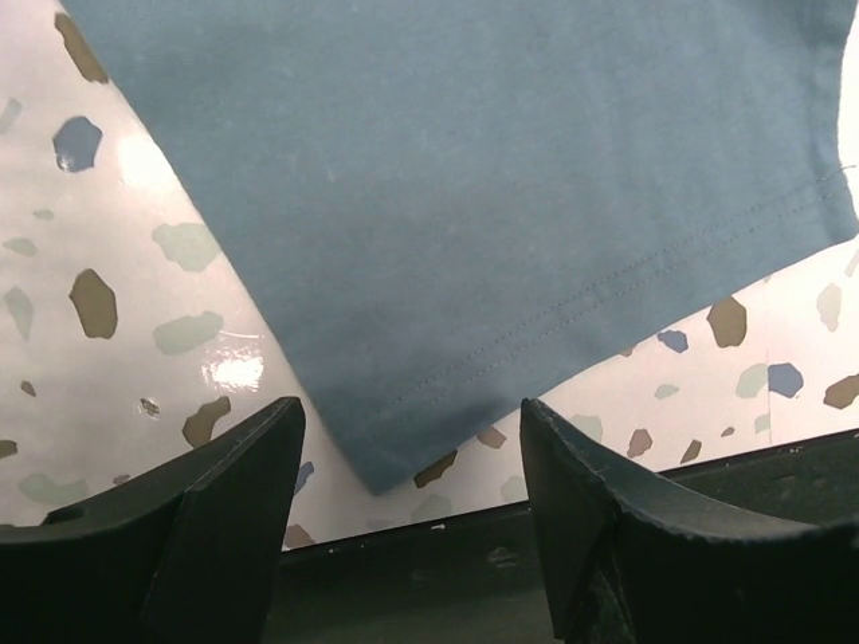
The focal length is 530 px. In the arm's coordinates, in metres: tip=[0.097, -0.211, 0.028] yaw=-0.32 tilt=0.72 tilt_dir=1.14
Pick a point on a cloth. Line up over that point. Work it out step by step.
Cloth: pixel (461, 200)
Going straight down, the gripper lands at: (405, 395)
Error right in the image ~ 0.017 m
Error up in the image ~ 0.061 m
Image right, in the arm's axes = (cos(yaw), sin(yaw)) = (cos(-0.32), sin(-0.32)) = (0.949, -0.315)
Image up, in the arm's axes = (-sin(yaw), cos(yaw)) = (0.315, 0.949)
Move = error right * image right + error up * image up = 0.017 * (0.949, -0.315) + 0.061 * (0.315, 0.949) = (0.035, 0.053) m
New position = tip + move = (0.097, -0.211) + (0.035, 0.053) = (0.132, -0.158) m
Distance to move = sqrt(0.035**2 + 0.053**2) = 0.064 m
Lined up to begin with (within 0.02 m)? 0.064 >= 0.02, so no
